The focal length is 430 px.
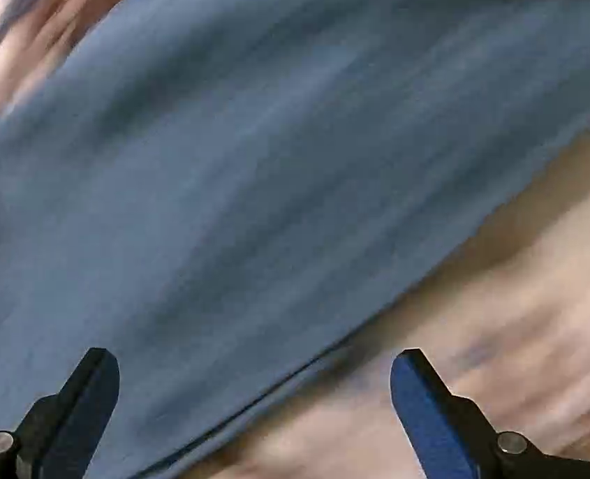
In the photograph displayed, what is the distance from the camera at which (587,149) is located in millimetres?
116

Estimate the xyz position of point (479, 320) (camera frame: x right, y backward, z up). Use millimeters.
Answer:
(55, -118, -24)

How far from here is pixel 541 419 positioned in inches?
4.30

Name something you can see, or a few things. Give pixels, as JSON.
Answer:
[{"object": "pants", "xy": [292, 116]}]

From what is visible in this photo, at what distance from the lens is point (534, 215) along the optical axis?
11.8 cm

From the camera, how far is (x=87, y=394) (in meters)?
0.086

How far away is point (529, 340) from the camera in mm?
114

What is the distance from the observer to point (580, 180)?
0.116 m

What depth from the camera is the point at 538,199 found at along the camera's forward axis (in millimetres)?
118

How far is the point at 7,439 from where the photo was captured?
6.1 cm
